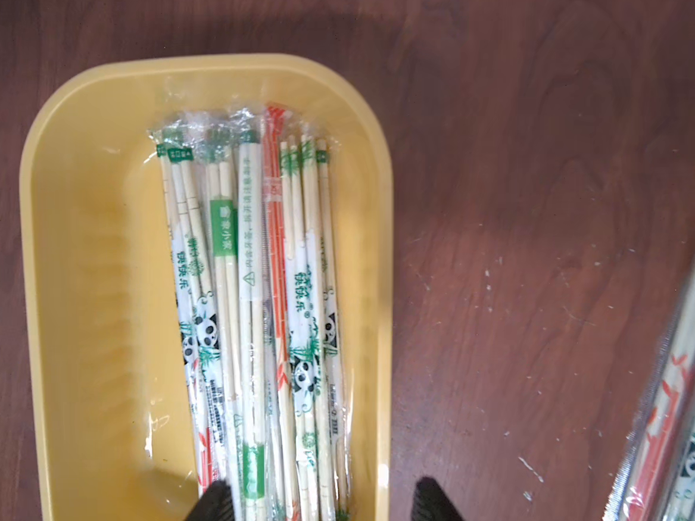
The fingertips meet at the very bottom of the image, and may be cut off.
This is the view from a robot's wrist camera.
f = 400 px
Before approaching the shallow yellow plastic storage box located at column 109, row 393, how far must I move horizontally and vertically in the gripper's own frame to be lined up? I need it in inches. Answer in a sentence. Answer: To center the shallow yellow plastic storage box located at column 109, row 393 on the tool axis, the gripper moves 4.9 inches left and 2.6 inches down.
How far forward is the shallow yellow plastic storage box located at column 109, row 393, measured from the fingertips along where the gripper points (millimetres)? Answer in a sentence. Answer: For the fingertips to be even with the shallow yellow plastic storage box located at column 109, row 393, the arm must advance 110 millimetres.
